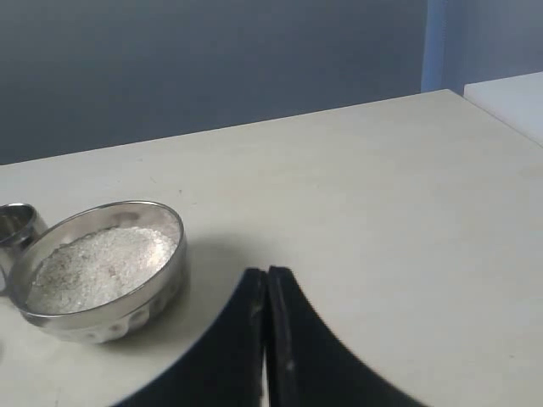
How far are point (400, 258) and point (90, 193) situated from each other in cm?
41.3

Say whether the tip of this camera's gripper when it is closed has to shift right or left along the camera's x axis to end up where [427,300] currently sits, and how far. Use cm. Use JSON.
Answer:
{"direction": "right", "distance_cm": 12.7}

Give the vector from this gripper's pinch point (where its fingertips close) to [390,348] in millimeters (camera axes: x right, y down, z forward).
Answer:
(89, 88, 189)

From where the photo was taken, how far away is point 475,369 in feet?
0.943

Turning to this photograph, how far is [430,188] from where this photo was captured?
474mm

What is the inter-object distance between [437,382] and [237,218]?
261 mm

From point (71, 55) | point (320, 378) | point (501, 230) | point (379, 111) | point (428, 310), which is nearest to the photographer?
point (320, 378)

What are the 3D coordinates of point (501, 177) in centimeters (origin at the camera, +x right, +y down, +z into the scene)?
(25.8, -1.0, 47.2)

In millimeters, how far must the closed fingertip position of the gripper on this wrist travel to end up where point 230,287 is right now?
273

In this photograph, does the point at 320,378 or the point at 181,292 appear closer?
the point at 320,378

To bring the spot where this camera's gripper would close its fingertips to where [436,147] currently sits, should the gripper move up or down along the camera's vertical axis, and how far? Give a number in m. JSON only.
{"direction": "up", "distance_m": 0.082}

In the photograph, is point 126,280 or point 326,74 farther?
point 326,74

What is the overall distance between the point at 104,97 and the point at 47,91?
10.9cm

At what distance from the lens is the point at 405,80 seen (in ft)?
3.205

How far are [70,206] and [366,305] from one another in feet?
1.327

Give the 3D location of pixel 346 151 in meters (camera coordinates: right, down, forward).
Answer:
(0.105, -0.048, 0.579)

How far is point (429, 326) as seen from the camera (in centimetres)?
32.1

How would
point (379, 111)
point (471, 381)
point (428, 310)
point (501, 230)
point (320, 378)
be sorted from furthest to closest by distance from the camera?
point (379, 111)
point (501, 230)
point (428, 310)
point (471, 381)
point (320, 378)

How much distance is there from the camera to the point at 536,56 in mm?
841

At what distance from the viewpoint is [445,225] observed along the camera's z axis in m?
0.417

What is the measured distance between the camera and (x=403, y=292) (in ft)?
1.152

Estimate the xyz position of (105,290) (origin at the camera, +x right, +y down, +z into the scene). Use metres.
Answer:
(-0.136, 0.086, 0.348)

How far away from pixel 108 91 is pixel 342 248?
66.4 cm

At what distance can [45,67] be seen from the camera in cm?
82.7

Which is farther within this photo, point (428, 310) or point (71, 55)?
point (71, 55)

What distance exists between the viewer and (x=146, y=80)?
2.855 ft

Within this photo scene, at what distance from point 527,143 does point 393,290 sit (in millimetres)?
310
